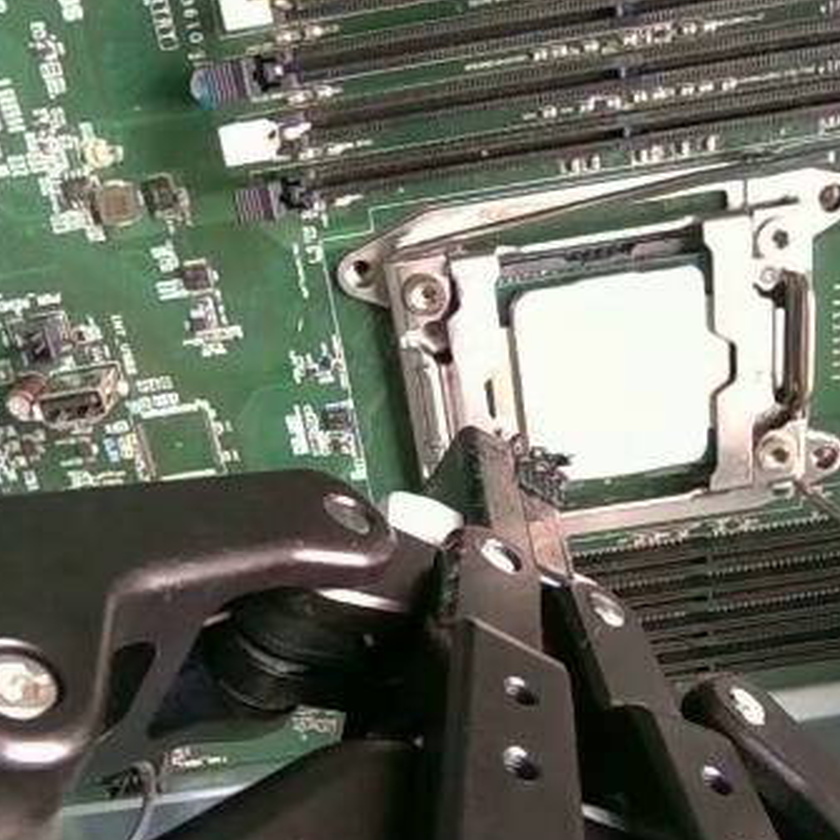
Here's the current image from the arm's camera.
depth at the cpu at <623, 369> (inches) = 8.0
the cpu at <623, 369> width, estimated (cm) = 4.3
